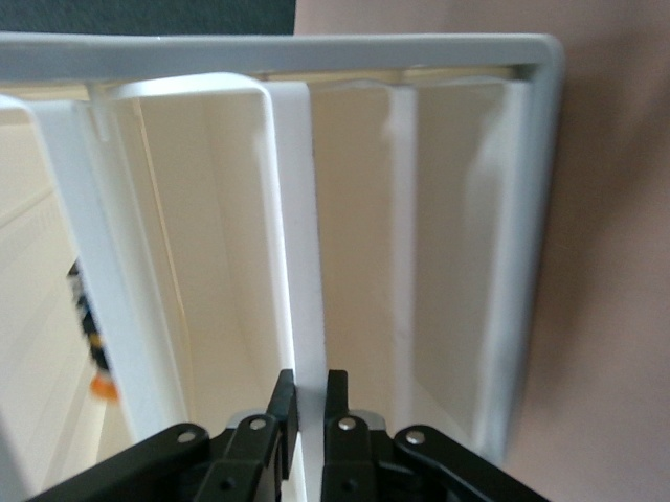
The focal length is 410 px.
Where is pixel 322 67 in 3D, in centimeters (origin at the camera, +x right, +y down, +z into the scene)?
(-0.6, -7.3, 15.8)

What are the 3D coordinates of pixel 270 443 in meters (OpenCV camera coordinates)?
(-0.018, 0.051, 0.108)

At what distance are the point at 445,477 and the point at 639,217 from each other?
16.1cm

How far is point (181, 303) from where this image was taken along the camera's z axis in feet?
1.550

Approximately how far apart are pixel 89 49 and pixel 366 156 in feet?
0.430

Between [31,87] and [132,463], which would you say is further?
[31,87]

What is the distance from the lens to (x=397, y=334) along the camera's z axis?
0.742 feet

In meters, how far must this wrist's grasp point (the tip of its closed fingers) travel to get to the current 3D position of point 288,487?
0.035

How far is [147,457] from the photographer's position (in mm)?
101

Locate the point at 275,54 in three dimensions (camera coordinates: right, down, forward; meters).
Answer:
(-0.023, -0.074, 0.149)

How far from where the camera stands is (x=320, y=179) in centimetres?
27.4

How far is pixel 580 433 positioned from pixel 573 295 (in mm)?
82

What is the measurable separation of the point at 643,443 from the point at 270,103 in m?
0.235

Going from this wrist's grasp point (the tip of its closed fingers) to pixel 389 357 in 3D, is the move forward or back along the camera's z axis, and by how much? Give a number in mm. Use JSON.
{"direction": "forward", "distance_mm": 72}

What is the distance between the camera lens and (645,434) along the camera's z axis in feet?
0.651

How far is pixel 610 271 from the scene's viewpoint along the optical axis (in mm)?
203

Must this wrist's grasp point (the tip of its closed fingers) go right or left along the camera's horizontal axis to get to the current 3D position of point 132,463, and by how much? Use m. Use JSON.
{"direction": "left", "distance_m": 0.040}

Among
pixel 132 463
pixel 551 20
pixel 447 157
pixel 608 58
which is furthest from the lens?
pixel 447 157

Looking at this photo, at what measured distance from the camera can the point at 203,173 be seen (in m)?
0.440

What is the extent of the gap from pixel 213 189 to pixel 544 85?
1.139 ft

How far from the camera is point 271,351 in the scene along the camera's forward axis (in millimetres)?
378

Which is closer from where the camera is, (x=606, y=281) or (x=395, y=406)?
(x=606, y=281)

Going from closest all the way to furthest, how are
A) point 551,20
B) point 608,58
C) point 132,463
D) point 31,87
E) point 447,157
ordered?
point 132,463 < point 31,87 < point 608,58 < point 551,20 < point 447,157

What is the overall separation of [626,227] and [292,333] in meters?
0.167

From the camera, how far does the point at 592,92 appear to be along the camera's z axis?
0.650 feet

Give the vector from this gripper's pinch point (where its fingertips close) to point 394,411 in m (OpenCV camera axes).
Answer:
(0.045, 0.033, 0.084)

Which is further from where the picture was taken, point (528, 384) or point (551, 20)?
point (528, 384)
